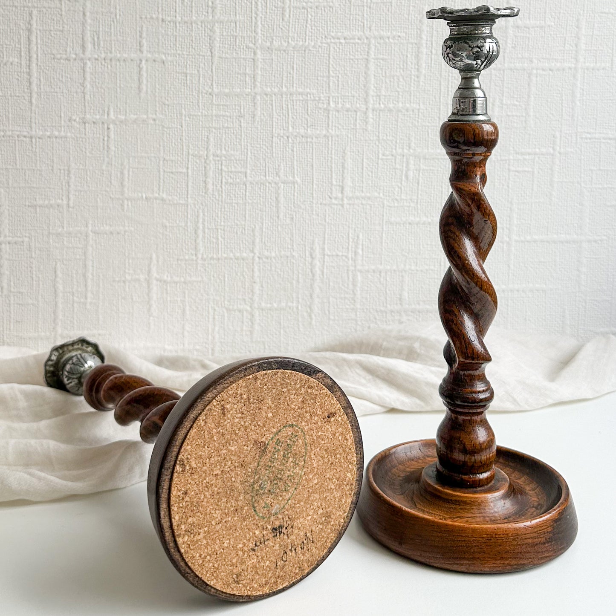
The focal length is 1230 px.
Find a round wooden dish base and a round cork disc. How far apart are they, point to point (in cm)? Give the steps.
Round wooden dish base: at (468, 513), depth ~ 64.2 cm
Round cork disc: at (255, 477), depth ~ 59.5 cm
Difference across the image ~ 11.2 cm
Depth difference = 64.2 - 59.5 = 4.7 cm
Total distance = sqrt(difference across the image**2 + depth difference**2) = sqrt(11.2**2 + 4.7**2) = 12.1 cm
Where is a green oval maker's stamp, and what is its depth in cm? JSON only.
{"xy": [279, 470], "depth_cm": 60.1}
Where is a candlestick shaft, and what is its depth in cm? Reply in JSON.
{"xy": [466, 307], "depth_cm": 63.8}
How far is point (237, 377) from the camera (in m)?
0.584
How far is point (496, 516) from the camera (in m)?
0.640
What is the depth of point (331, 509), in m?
0.623
